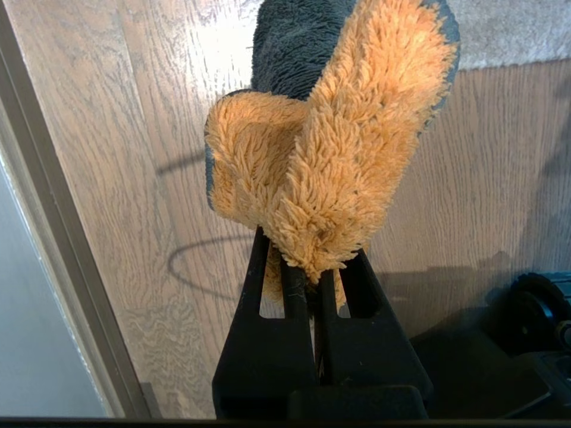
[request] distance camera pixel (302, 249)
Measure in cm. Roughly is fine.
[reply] Estimated at 10 cm.
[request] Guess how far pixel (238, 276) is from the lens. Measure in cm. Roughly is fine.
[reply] About 57 cm.
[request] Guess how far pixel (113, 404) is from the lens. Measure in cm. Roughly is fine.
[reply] 59 cm.
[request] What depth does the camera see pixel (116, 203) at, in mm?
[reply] About 515 mm from the camera.
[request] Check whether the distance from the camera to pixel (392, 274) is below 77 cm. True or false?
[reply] true
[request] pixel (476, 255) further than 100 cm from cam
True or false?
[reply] false
